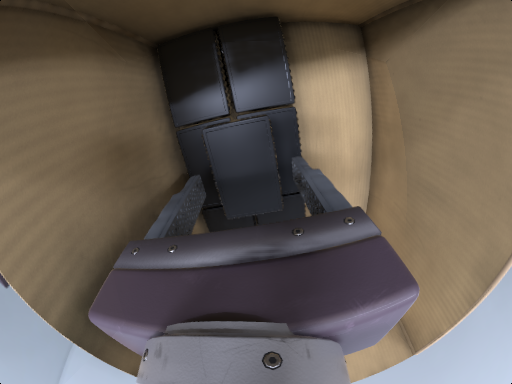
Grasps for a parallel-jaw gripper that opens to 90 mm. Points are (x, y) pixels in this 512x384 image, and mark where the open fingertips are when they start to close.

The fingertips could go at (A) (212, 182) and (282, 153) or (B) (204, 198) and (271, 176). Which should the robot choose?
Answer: A

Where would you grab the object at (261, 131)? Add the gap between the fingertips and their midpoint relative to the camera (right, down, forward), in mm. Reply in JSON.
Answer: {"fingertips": [[208, 172], [284, 158]], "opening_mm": 90, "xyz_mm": [-12, -31, 218]}

